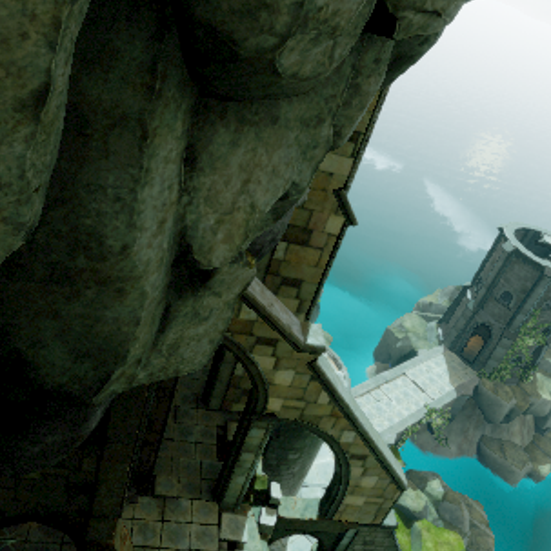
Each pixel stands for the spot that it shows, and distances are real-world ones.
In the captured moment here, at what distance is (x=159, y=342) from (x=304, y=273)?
469 inches

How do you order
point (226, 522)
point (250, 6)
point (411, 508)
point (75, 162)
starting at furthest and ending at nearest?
point (411, 508)
point (226, 522)
point (75, 162)
point (250, 6)

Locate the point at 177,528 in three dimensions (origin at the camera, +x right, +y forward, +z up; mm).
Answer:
(-3044, 18259, -7950)

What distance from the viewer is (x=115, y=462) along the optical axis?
449 inches

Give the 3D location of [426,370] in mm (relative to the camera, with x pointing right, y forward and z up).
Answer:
(11113, 42070, -6965)

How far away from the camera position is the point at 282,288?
19624 mm

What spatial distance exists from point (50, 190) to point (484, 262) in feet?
142

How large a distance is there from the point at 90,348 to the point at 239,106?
3.33m

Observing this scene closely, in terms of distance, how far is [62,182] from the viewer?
4.97 m

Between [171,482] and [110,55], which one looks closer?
[110,55]

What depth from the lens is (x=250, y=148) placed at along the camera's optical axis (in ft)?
20.4

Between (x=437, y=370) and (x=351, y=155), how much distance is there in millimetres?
29185

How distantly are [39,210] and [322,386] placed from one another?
42.9 feet

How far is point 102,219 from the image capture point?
5277 mm

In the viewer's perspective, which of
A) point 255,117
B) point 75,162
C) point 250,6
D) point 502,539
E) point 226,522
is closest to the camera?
point 250,6

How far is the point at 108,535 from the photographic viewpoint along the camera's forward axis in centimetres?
1271

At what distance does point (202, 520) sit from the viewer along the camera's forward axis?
18.7m

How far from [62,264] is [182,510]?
15.4 meters

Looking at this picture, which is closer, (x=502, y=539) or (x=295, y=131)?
(x=295, y=131)

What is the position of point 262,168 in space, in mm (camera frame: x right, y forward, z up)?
(-129, 6521, 1189)

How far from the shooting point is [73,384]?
24.2 ft

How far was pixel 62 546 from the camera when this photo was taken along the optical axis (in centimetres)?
1694
